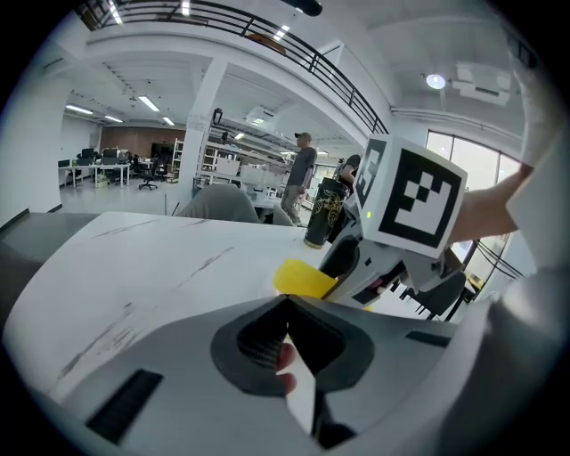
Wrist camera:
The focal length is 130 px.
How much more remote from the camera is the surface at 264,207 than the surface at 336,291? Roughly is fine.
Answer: 229cm
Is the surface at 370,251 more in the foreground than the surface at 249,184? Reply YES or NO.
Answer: YES
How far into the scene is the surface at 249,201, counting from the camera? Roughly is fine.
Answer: 69cm
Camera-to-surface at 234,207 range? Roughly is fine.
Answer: 67cm
